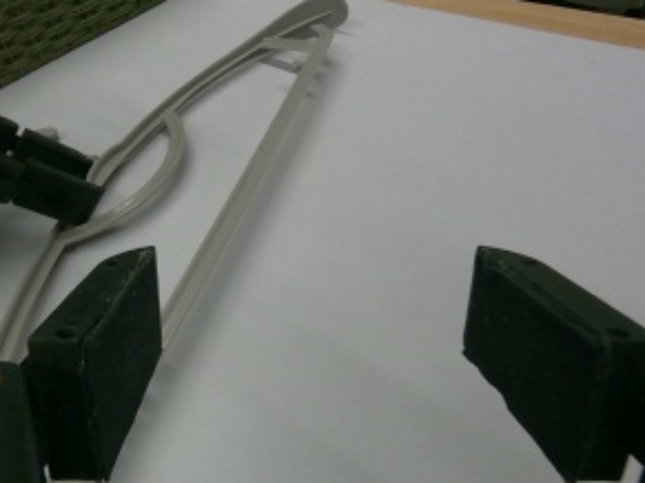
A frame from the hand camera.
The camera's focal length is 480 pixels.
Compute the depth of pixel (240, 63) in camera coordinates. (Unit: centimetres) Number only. 36.0
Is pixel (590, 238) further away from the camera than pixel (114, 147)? nope
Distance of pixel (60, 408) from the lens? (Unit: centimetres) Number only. 6.4
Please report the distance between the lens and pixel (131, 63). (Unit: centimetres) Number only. 37.3
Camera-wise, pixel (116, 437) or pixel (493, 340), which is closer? pixel (116, 437)
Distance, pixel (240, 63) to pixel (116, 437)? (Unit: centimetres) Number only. 33.4
